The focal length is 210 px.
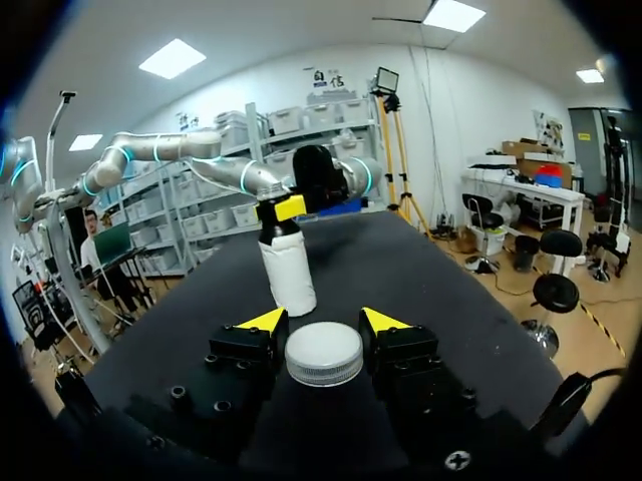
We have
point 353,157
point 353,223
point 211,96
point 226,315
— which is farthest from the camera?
point 211,96

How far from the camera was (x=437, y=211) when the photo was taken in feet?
7.64

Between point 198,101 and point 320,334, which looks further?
point 198,101

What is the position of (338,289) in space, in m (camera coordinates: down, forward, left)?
(0.090, 0.376, -0.021)

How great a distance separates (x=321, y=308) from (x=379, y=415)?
0.677 ft

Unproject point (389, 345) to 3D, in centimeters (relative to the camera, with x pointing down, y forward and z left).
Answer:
(4.1, 7.2, -2.4)

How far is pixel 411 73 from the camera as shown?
176.6cm

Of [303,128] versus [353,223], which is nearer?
[353,223]

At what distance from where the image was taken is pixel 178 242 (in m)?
2.19

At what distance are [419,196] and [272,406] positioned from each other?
98.29 inches

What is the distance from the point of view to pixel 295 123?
1701mm

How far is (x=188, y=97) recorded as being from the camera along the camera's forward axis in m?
1.99

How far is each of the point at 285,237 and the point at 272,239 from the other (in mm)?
18

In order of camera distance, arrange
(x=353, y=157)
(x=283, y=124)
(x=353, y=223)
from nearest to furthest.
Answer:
(x=353, y=157), (x=353, y=223), (x=283, y=124)

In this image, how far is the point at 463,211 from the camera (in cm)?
229.8

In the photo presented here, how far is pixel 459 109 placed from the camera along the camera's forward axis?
6.050 feet

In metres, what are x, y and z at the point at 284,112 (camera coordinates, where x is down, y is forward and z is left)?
(-1.141, 1.636, 0.381)

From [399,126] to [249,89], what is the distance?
1.82 metres

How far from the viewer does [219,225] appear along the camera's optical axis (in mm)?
2020

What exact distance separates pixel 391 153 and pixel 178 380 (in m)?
2.38

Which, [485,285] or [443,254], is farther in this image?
[485,285]

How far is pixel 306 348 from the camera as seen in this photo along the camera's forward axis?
0.08m

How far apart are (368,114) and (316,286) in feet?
5.86
